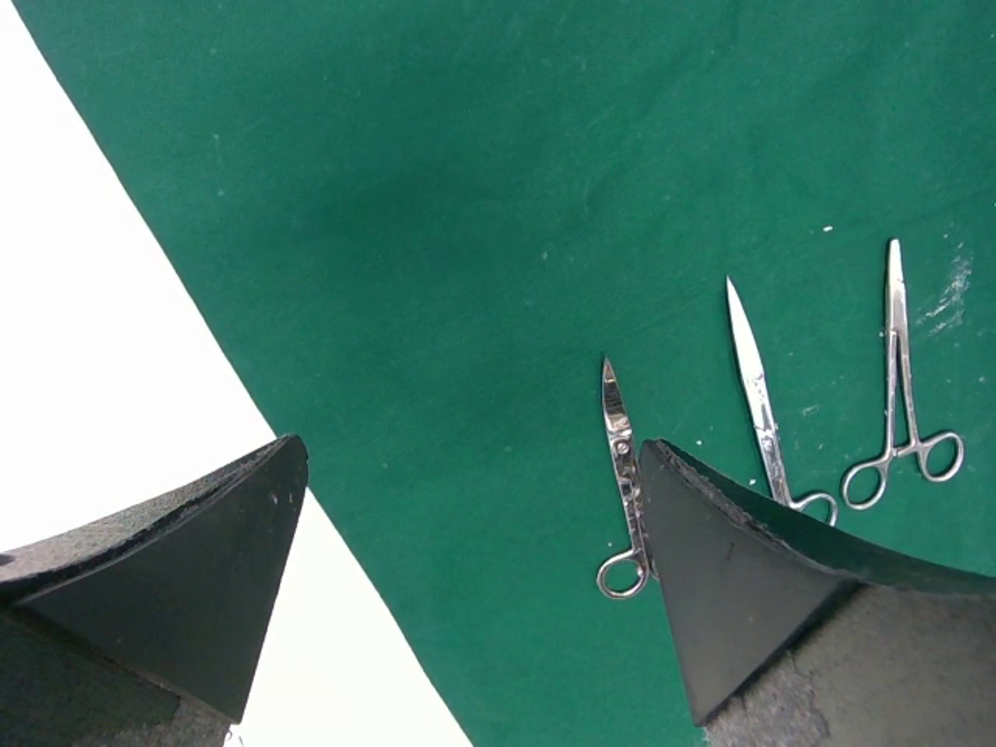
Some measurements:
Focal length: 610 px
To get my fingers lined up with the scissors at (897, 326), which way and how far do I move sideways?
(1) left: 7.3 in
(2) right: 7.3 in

(2)

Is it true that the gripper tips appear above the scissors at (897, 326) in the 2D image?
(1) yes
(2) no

(2)

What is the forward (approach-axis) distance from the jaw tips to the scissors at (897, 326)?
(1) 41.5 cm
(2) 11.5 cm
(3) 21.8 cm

(2)

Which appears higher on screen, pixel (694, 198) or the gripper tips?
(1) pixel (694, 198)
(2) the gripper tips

(1)

